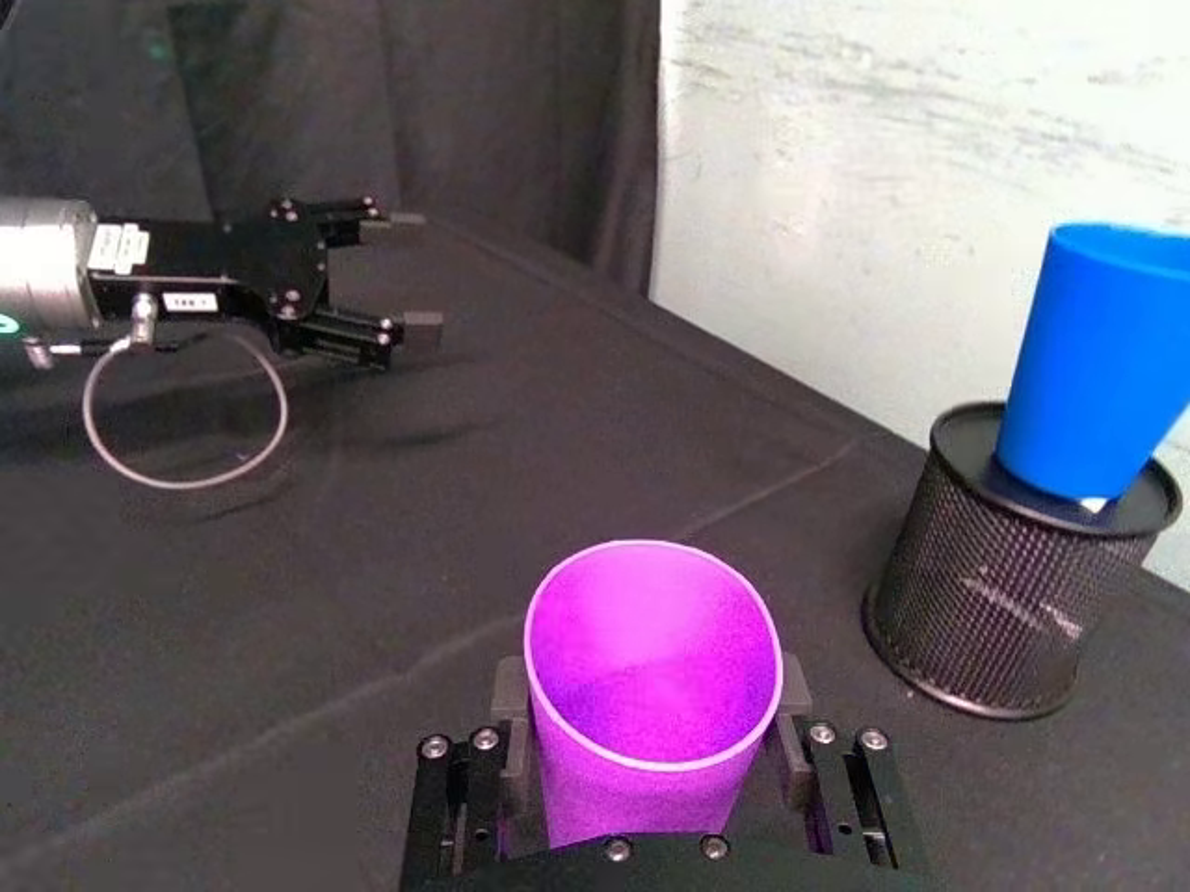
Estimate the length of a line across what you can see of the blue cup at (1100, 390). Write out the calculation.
Actual size ≈ 9.7 cm
Opposite edges: (1074, 498), (1141, 229)
Size in pixels = √((1141 - 1074)² + (498 - 229)²) = 277 px
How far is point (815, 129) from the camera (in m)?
0.768
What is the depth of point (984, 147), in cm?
63.1
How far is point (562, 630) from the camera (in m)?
0.167
